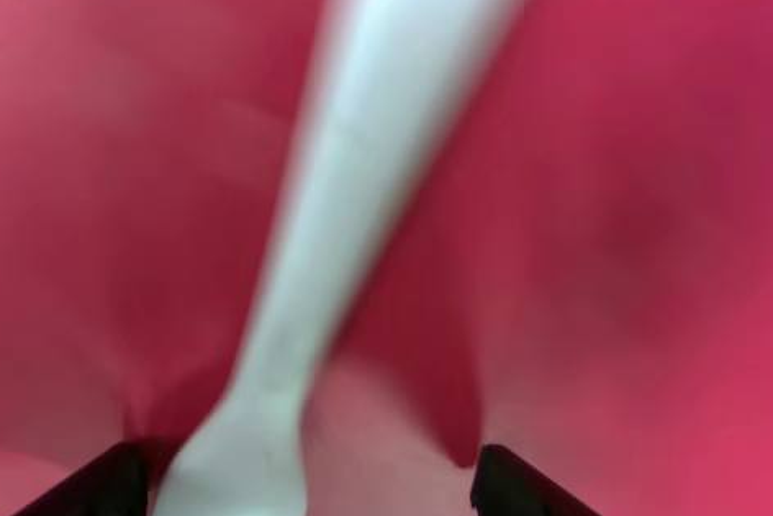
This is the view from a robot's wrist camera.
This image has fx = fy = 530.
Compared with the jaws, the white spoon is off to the right.
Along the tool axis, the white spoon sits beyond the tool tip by 0.5 inches.
